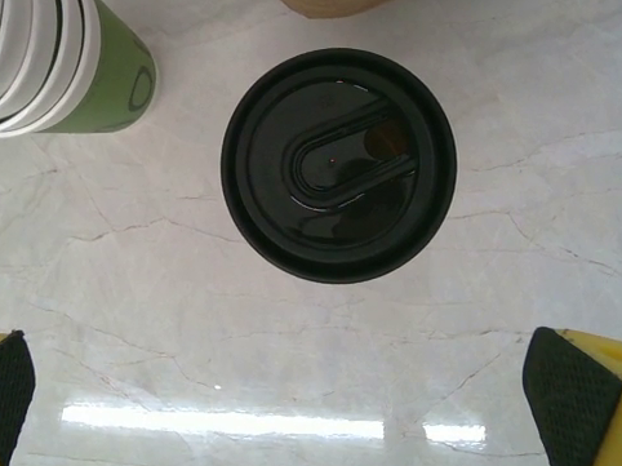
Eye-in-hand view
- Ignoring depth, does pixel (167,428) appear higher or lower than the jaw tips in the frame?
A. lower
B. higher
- A
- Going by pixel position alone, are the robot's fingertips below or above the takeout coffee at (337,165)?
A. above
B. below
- B
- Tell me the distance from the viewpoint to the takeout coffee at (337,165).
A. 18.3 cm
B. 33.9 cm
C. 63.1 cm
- A
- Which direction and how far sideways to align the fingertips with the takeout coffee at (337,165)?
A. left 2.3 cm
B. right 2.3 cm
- B
